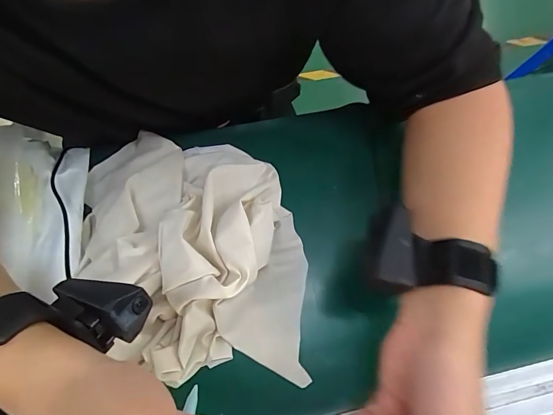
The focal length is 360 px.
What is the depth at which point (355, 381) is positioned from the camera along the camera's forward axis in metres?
0.312

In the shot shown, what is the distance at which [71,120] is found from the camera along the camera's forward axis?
295 mm

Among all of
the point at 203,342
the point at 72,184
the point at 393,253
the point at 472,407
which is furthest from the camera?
the point at 72,184

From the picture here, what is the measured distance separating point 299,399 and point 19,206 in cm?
30.3

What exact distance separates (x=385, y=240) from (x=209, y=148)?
0.666 feet

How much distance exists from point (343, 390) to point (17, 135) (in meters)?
0.372

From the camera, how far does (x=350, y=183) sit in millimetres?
370

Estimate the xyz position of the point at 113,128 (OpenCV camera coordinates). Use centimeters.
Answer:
(-16.0, -7.7, 34.2)

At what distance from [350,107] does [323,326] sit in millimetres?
226

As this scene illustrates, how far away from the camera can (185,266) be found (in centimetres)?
27.1

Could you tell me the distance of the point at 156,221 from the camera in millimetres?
323

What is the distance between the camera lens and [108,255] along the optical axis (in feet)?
0.998

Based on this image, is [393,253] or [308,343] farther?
[308,343]

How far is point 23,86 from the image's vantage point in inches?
9.42

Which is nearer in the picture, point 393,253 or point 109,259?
point 393,253

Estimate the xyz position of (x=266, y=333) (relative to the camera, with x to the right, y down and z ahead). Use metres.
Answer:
(-0.009, 0.111, 0.315)

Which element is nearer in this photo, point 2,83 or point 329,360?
point 2,83

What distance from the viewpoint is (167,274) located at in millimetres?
281

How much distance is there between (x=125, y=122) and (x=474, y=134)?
0.313 m

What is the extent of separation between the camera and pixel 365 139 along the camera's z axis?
0.368 metres

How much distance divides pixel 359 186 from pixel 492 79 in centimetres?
14.0

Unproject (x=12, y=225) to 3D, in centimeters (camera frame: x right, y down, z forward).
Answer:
(-23.2, 1.6, 30.2)

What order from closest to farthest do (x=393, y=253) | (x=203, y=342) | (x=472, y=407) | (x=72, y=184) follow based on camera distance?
(x=472, y=407) < (x=393, y=253) < (x=203, y=342) < (x=72, y=184)
